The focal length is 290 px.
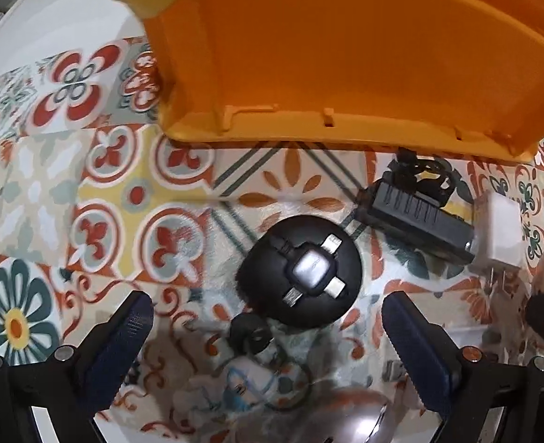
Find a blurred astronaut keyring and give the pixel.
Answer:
(242, 387)

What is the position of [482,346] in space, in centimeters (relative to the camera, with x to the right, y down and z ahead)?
(14.2, 8.5, 14.2)

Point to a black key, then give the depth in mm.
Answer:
(249,331), 140 mm

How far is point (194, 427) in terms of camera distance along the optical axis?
127mm

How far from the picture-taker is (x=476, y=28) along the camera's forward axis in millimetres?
72

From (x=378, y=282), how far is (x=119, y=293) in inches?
5.79

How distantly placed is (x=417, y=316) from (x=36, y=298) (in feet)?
0.703

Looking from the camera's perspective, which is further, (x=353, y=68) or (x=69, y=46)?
(x=69, y=46)

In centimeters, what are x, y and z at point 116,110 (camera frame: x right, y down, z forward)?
(-11.2, -7.9, 17.5)

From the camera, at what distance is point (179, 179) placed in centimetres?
16.3

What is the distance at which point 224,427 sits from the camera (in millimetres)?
128

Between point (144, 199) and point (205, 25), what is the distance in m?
0.107

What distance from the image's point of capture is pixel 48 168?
16.2cm

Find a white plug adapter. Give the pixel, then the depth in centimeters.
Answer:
[500,235], 13.8 centimeters

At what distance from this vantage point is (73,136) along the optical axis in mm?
169

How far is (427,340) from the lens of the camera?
7.6 cm

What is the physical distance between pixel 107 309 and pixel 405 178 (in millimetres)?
190

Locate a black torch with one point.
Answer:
(415,218)

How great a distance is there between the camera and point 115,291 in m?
0.144

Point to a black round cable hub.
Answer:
(301, 272)

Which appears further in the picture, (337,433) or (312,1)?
(337,433)

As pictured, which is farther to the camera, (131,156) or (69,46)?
(69,46)

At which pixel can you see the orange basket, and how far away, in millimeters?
(364,35), 93 millimeters
